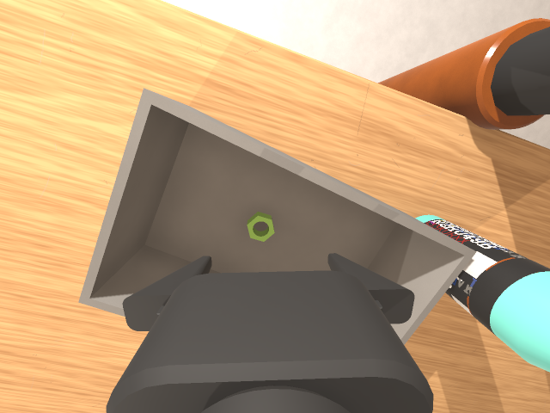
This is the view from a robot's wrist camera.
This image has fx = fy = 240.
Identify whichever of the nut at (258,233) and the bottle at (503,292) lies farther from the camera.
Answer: nut
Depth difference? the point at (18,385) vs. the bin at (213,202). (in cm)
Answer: 5.7
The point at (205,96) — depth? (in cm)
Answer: 21.7
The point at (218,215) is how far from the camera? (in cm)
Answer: 24.8
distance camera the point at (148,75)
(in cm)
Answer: 20.9
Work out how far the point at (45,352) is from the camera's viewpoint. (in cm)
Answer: 28.8
